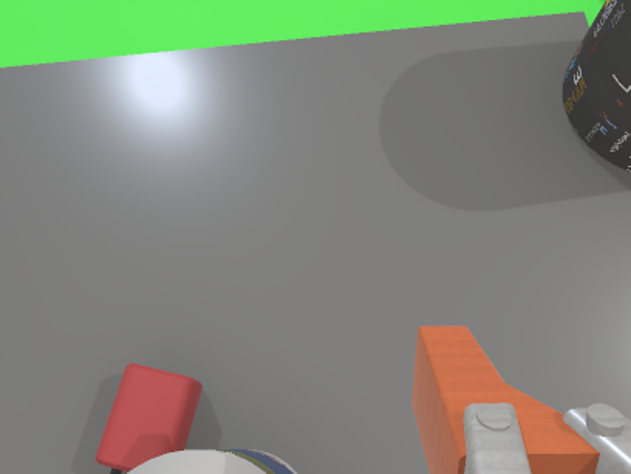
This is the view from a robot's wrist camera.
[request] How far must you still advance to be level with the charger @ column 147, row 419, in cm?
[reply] About 6.6 centimetres.
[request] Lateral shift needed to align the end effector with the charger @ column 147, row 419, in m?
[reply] 0.031 metres to the left.
